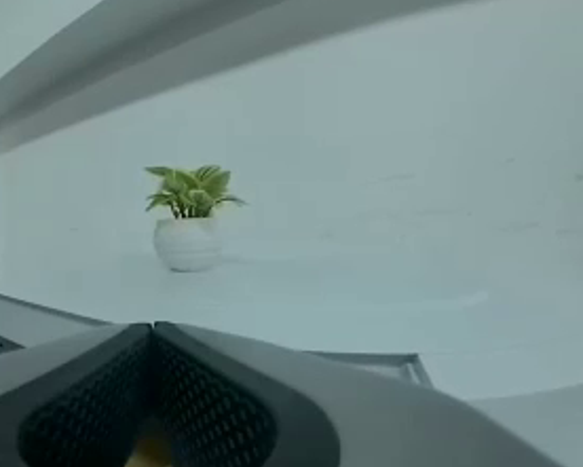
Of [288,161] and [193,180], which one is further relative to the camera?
[288,161]

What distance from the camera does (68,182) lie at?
68.2 centimetres

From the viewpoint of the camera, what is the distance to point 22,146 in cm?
75.0

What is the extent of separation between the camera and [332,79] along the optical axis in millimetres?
486

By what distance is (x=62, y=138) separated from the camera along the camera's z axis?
68.2cm

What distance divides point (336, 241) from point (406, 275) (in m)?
0.109

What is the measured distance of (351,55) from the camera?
474mm

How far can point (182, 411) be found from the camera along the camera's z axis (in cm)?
9.0

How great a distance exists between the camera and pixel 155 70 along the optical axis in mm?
575

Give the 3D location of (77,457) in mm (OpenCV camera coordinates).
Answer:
(-44, 58, 60)

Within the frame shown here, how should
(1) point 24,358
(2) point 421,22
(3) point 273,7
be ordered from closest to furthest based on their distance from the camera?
1. (1) point 24,358
2. (2) point 421,22
3. (3) point 273,7

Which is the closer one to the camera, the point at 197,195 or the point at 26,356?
the point at 26,356

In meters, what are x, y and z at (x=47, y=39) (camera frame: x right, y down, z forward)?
(-0.506, -0.428, 0.467)

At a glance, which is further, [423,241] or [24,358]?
[423,241]

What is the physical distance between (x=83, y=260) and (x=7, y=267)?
469mm

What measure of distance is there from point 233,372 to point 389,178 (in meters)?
0.444

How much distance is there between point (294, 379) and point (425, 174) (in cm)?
44.4

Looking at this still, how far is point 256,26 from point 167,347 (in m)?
0.575

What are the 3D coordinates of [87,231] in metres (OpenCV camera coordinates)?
(-0.484, 0.012, 0.670)

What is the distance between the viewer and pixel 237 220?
1.815ft

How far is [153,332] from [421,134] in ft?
1.509

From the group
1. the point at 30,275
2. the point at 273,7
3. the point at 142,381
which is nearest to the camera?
the point at 142,381

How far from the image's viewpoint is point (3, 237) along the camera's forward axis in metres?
0.819
